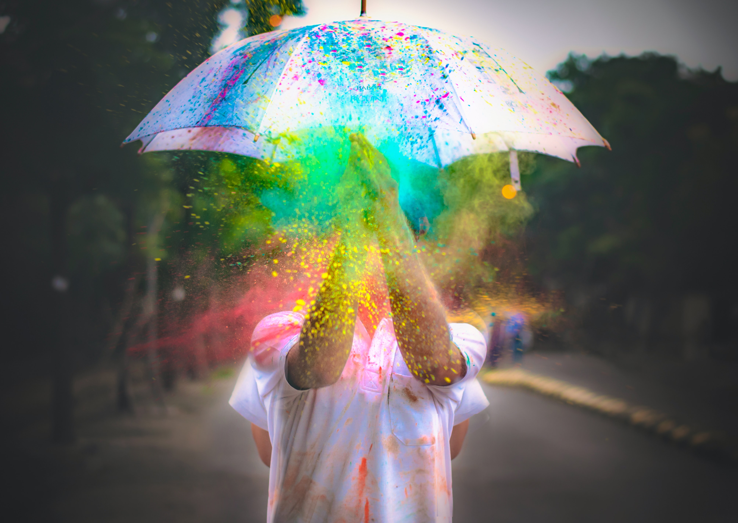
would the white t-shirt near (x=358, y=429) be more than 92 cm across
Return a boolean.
False

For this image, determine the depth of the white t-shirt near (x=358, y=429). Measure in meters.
0.923 m.

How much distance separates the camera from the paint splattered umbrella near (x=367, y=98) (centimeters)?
92.7 cm.

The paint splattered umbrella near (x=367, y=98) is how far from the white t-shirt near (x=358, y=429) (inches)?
24.9 in.

